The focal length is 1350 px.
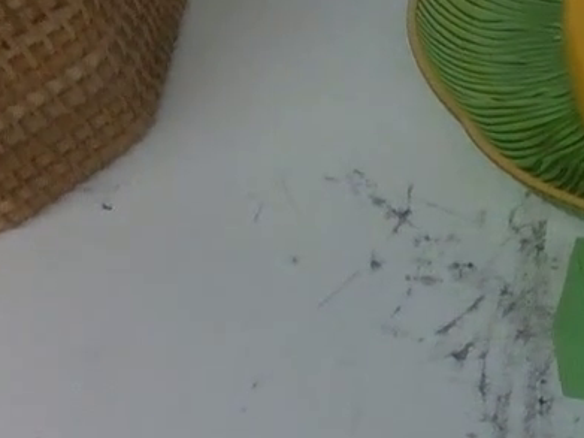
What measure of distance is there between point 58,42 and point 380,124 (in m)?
0.111

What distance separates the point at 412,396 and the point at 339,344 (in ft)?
0.110

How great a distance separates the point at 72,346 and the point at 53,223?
5.9cm

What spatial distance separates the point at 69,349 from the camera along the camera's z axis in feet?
1.513

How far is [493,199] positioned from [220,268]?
94mm

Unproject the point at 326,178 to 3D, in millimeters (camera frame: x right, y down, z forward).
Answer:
(12, -14, 484)

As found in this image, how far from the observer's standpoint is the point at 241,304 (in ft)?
1.491

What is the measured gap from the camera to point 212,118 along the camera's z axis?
521 millimetres

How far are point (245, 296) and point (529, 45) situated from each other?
0.453 feet

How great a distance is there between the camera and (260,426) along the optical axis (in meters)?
0.418

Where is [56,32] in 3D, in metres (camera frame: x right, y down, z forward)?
(-0.075, -0.061, 0.469)

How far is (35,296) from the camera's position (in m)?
0.482

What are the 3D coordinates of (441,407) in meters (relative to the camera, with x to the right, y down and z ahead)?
(0.044, 0.056, 0.404)

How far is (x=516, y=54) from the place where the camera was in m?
0.483

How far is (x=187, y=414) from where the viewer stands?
1.408ft

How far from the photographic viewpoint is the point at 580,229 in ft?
1.428

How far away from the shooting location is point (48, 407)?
44.7cm

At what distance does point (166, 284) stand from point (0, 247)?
6.8 cm
